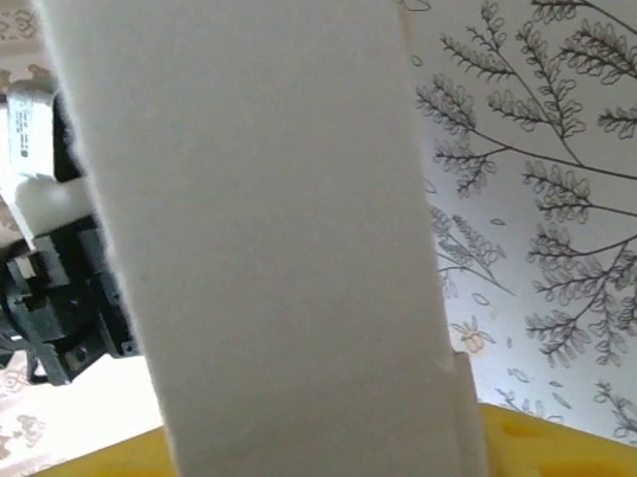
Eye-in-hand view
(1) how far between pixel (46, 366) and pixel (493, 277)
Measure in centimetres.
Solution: approx. 20.0 centimetres
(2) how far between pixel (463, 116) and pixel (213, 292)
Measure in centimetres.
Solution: approx. 10.4 centimetres
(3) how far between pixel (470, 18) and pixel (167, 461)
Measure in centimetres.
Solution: approx. 11.3 centimetres
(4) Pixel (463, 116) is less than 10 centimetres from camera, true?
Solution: no
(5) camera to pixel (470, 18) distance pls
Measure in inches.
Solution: approx. 5.0 inches
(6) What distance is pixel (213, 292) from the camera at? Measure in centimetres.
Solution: approx. 5.5 centimetres
